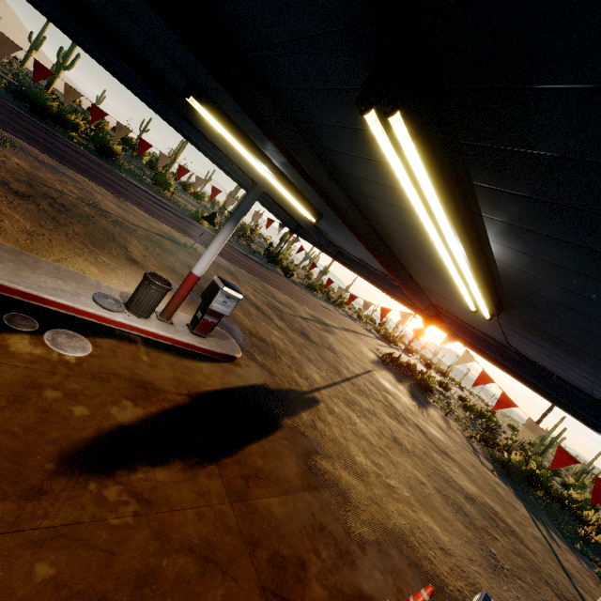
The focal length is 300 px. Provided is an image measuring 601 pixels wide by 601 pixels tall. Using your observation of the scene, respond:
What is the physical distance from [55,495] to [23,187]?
30.5 feet

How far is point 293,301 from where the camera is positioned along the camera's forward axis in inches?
923

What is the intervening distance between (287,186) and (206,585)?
5463mm

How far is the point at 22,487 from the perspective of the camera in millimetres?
2855

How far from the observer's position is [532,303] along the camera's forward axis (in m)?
2.79

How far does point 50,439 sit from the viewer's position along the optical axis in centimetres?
339

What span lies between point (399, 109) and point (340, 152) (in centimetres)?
132

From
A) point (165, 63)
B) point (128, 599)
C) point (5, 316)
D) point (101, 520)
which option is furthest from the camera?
point (5, 316)

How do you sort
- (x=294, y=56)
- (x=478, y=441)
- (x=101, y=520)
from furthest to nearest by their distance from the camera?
(x=478, y=441) → (x=101, y=520) → (x=294, y=56)

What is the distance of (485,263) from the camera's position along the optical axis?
262cm

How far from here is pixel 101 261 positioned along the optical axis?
809 cm

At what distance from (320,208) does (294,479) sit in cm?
510

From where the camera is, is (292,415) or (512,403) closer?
(512,403)

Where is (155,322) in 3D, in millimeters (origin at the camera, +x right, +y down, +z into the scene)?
(-3319, 505, 6875)

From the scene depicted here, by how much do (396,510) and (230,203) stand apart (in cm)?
927

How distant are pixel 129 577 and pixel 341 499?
4.37 m

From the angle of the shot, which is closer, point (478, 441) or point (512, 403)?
point (512, 403)

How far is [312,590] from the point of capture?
395 centimetres

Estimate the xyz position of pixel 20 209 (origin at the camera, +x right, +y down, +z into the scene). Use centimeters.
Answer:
(-697, -225, 747)

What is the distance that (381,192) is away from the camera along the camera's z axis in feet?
9.49

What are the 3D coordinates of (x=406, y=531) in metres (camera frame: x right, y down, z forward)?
(2.36, 5.17, 6.71)

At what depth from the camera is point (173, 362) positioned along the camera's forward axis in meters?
6.34
